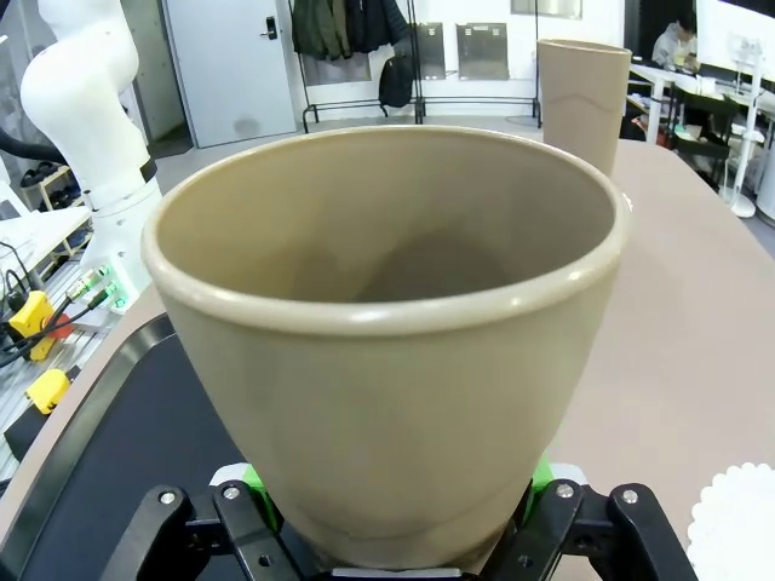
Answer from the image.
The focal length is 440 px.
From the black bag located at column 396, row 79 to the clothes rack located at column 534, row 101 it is one hundred twenty-three centimetres.
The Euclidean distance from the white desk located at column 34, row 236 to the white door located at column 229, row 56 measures three hundred thirty-five centimetres.
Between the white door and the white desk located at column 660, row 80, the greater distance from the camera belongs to the white door.
